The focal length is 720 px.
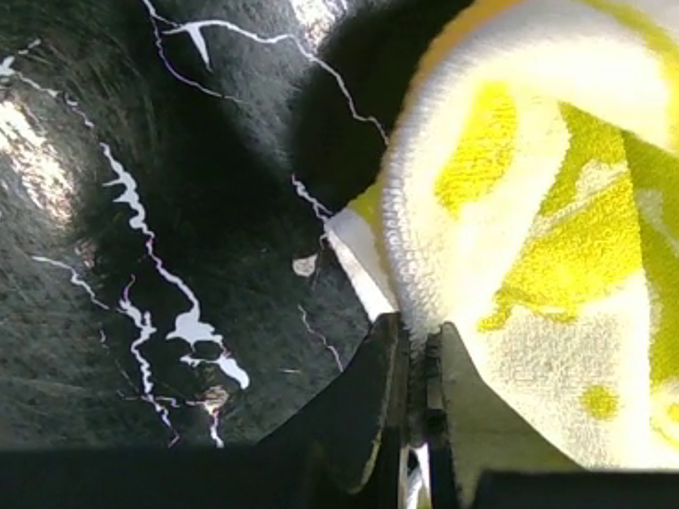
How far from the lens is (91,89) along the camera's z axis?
6.11 inches

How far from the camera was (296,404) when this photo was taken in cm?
19.5

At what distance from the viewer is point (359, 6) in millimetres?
159

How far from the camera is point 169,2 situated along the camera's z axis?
152 mm

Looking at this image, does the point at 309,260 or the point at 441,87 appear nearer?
the point at 441,87

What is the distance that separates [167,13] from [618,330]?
0.13 meters

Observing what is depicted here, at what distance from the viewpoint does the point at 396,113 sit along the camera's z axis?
0.558 ft

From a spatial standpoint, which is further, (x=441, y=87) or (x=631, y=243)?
(x=631, y=243)

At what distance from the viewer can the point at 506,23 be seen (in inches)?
5.32

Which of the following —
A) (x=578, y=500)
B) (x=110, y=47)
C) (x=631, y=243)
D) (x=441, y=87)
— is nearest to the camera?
(x=578, y=500)

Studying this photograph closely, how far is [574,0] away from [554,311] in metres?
0.07

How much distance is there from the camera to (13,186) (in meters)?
0.16

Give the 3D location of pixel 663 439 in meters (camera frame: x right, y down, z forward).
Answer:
(0.089, 0.051, 0.189)

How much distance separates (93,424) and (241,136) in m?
0.08

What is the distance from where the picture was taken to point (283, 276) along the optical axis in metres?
0.18

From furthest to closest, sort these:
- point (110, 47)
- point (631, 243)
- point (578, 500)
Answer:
point (631, 243)
point (110, 47)
point (578, 500)

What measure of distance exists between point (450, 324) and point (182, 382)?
8.0 centimetres

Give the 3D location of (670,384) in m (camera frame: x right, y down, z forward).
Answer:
(0.089, 0.035, 0.184)

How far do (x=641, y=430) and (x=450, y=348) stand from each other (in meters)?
0.10

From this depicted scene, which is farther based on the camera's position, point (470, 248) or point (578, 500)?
point (470, 248)

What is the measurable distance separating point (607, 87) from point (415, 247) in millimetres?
52

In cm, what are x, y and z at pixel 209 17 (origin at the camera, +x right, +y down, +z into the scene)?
(-2.7, -5.0, 15.4)

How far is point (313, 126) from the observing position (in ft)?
0.55
